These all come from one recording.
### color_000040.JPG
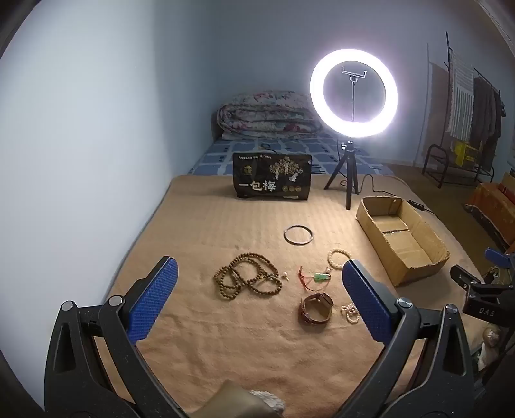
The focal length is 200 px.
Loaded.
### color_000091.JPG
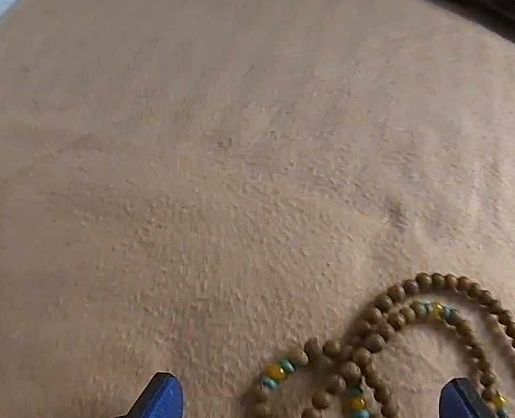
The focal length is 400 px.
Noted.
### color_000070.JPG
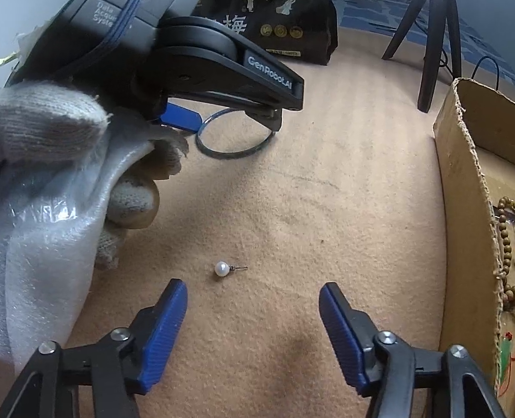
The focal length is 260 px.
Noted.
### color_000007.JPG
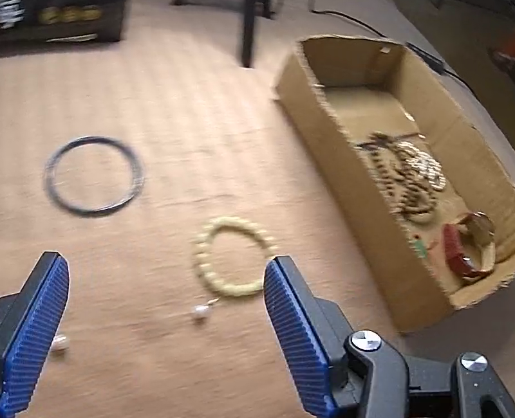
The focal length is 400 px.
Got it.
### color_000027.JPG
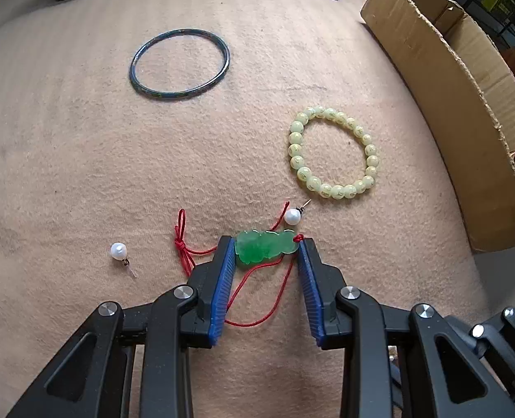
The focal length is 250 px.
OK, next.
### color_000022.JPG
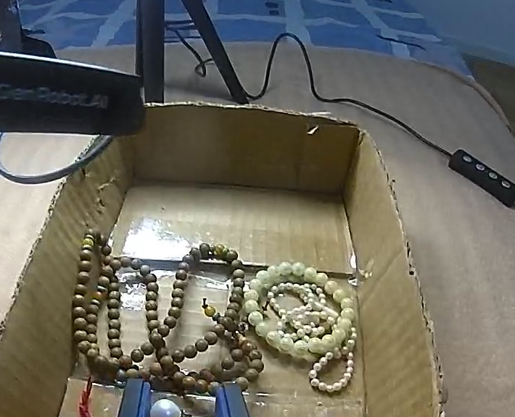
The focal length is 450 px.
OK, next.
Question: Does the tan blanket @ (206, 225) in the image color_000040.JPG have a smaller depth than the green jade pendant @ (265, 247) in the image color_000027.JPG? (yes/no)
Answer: no

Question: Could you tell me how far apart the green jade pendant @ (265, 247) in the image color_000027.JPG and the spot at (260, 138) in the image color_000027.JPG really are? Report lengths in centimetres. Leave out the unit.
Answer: 6.2

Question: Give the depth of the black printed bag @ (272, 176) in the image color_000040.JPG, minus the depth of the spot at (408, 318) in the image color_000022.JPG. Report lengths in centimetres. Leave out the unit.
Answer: 39.8

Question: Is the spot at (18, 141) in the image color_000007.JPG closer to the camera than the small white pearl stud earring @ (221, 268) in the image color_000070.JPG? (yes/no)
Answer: no

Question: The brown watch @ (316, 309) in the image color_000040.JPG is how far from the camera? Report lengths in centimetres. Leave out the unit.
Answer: 30.7

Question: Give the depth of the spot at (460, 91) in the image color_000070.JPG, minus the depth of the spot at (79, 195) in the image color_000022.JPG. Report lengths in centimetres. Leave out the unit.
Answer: -8.4

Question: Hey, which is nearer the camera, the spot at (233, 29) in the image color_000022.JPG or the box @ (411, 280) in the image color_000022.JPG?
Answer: box @ (411, 280) in the image color_000022.JPG

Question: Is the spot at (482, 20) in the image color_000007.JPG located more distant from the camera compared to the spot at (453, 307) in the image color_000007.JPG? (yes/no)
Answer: yes

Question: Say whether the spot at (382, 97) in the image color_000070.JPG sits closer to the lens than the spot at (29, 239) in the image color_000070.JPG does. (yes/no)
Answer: no

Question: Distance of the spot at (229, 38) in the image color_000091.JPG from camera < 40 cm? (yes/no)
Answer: yes

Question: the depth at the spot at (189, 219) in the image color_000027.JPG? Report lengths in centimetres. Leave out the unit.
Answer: 12.5

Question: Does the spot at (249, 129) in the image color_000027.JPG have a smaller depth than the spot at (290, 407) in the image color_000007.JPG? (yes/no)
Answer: yes

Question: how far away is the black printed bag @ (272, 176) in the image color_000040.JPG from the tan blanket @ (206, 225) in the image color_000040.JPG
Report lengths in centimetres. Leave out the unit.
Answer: 24.2

